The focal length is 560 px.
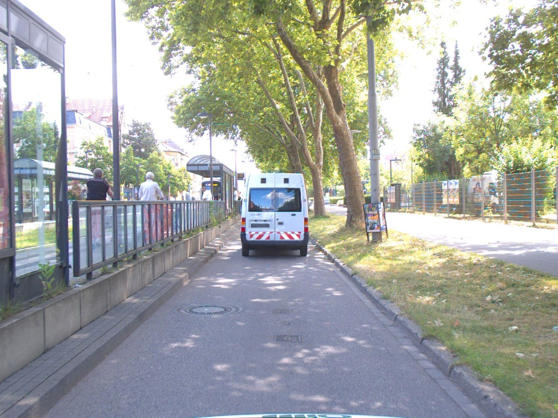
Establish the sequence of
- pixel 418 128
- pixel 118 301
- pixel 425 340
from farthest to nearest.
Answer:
pixel 418 128, pixel 118 301, pixel 425 340

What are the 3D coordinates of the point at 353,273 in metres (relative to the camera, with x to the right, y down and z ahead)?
(1.52, 1.25, 11.54)

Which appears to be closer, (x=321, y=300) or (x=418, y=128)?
(x=321, y=300)

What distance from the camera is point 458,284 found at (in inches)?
372

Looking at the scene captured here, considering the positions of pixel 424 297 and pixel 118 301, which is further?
pixel 424 297

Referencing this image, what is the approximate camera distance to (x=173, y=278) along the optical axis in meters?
10.5

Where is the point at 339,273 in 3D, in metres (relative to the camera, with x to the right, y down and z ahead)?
(1.32, 1.33, 12.26)

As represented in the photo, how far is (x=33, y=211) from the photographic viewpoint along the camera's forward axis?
31.0 meters

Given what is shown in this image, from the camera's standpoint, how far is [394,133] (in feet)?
162

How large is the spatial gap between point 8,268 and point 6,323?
2.06 ft

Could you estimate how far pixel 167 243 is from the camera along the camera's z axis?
40.5ft

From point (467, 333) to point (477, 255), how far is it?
6.63m

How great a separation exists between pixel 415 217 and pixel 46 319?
91.1 feet

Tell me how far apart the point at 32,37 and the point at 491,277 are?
25.8ft

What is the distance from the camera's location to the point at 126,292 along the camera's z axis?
26.5ft

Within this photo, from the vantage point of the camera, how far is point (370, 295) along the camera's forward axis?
369 inches

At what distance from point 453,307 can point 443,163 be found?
41848mm

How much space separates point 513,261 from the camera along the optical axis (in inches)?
422

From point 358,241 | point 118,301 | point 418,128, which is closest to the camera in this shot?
point 118,301

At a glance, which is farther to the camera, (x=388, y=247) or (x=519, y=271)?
(x=388, y=247)

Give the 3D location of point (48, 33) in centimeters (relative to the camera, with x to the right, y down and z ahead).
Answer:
(-244, -177, 593)

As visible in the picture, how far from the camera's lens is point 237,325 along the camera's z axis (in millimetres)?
7036

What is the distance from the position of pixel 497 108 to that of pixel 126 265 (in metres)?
27.3
